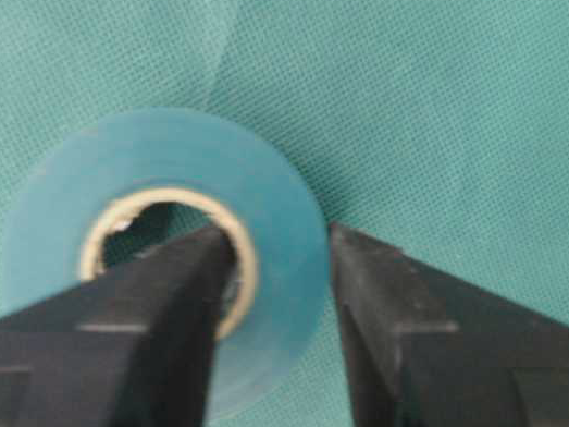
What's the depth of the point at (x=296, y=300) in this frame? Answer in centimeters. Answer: 16.1 centimeters
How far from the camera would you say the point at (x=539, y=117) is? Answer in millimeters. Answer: 186 millimeters
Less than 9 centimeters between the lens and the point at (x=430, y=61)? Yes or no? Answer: No
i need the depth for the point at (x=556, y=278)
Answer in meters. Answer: 0.192 meters
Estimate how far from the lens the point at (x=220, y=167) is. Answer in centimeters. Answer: 15.8 centimeters
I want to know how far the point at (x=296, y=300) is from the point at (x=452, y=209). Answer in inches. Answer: 2.0 inches
